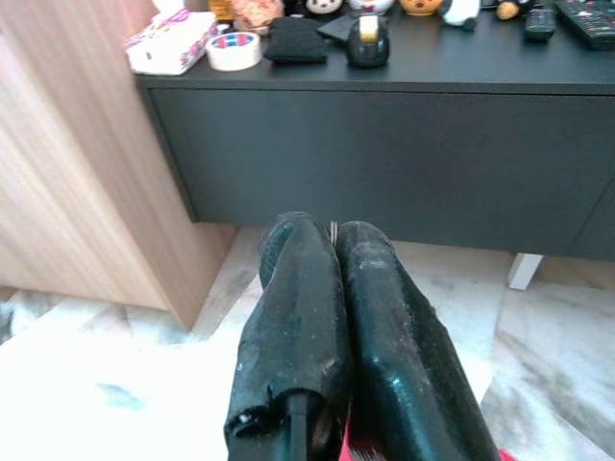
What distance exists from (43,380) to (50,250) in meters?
0.328

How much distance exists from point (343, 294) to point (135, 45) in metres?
0.737

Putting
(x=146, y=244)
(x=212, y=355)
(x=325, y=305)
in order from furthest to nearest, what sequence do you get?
(x=212, y=355), (x=146, y=244), (x=325, y=305)

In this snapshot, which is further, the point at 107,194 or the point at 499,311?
the point at 499,311

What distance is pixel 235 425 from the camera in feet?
0.189

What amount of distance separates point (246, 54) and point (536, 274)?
2.938 feet

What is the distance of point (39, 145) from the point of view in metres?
0.612

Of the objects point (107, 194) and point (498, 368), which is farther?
point (498, 368)

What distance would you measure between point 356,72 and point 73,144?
458 mm

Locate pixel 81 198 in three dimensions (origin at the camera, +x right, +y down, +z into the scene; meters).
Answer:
(-0.396, -0.046, 0.686)

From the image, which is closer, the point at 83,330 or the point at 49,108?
the point at 49,108

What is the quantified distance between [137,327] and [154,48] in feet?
2.246

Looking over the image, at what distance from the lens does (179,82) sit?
678 millimetres

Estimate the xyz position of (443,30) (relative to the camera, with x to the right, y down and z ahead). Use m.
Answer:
(0.264, -0.369, 0.733)

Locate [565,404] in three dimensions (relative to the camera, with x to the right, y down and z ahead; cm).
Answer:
(52.9, 36.7, 77.9)

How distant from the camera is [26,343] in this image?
0.993 metres

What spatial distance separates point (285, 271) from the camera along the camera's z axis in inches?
2.65

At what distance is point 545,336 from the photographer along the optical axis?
0.885m

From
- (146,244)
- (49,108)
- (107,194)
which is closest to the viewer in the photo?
(49,108)

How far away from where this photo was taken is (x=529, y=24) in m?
0.664

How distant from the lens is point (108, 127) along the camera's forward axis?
2.134ft

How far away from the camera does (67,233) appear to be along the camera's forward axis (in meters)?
0.779

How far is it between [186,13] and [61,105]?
0.963ft
